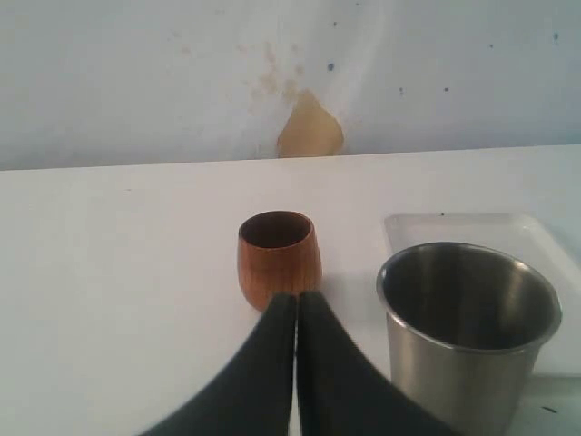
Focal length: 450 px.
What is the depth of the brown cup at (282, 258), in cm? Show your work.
Physical size ~ 7.0 cm
Edge pixels: (238, 265), (319, 253)
Size in the image = sqrt((319 - 238)**2 + (265 - 253)**2) = 82 px
Distance = focal length * physical size / size in the image = 450 * 7.0 / 82 = 38.4 cm
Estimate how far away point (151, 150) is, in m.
0.73
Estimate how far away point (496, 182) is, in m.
0.61
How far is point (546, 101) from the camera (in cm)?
68.8
